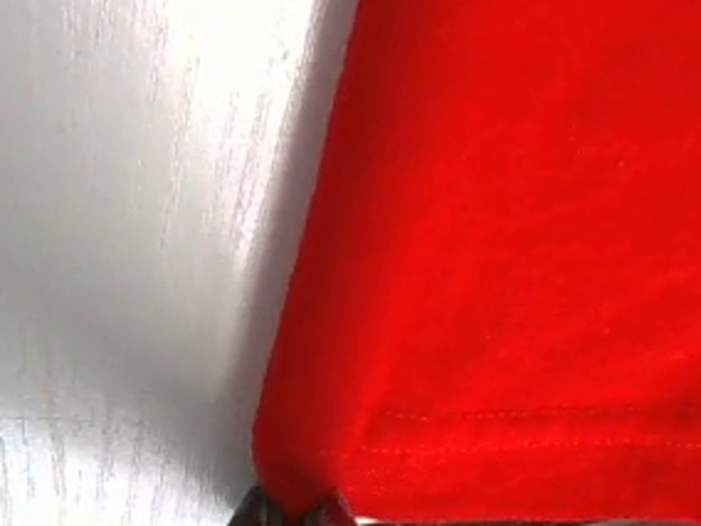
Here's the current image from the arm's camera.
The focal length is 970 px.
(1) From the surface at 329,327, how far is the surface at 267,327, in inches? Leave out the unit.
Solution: 0.3
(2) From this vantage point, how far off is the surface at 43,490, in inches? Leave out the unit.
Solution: 4.9
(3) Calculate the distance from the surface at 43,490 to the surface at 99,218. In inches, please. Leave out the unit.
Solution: 1.7
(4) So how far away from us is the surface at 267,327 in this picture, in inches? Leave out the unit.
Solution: 4.8
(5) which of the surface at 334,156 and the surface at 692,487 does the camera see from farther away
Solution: surface at 692,487
